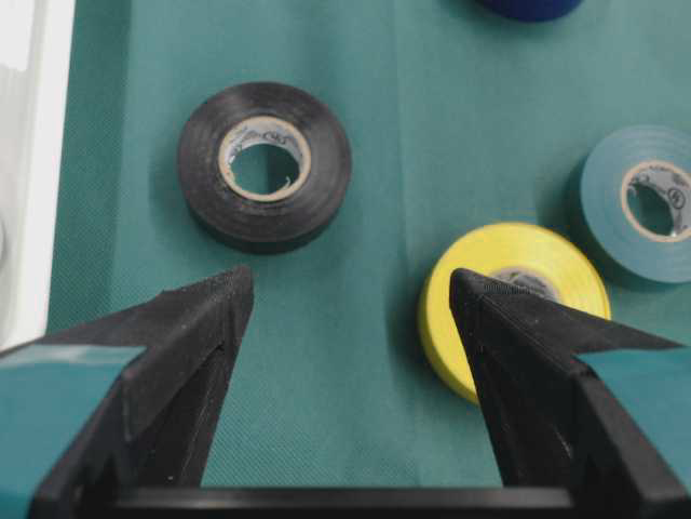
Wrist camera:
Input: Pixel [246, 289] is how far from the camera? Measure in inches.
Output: I'd estimate 6.3 inches.
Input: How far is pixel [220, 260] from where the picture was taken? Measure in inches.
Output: I'd estimate 10.8 inches.
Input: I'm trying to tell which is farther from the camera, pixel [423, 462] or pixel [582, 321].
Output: Farther: pixel [423, 462]
